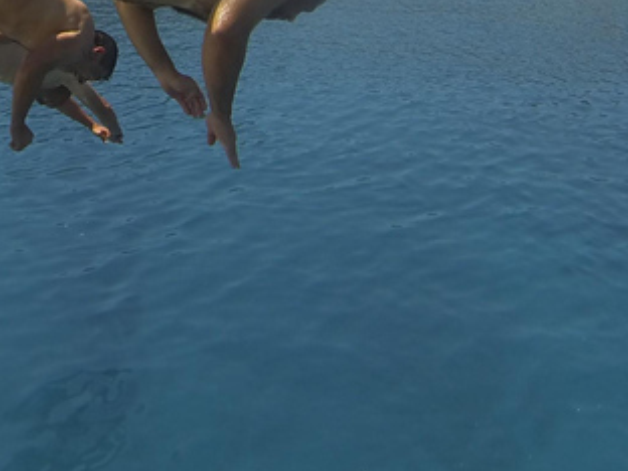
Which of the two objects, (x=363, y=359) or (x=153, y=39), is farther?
(x=363, y=359)

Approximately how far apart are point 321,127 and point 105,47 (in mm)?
13447

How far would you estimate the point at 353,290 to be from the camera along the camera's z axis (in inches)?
554

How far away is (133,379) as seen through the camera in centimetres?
1147

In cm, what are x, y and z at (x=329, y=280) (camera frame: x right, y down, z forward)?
(19, 64, 1426)

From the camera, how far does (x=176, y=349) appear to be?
1221cm

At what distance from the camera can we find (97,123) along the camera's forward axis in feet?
29.3

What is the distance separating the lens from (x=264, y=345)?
40.9ft

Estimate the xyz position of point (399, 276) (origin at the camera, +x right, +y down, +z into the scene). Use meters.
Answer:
(1.22, 0.58, 14.62)

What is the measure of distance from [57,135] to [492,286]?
9771 millimetres

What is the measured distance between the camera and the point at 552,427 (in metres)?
11.6

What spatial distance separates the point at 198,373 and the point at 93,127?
3967 mm

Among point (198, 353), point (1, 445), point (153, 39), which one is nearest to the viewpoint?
point (153, 39)

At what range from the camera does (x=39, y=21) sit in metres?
7.18

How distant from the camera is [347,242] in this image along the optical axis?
15555 mm

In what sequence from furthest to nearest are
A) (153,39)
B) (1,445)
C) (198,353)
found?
(198,353) → (1,445) → (153,39)

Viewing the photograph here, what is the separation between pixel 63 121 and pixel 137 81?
370 cm

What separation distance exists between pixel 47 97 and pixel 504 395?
666 centimetres

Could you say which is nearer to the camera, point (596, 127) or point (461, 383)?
point (461, 383)

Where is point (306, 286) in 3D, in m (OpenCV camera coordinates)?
(-0.13, 0.72, 14.03)

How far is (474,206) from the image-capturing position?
57.0 feet

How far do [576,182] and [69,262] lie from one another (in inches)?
388
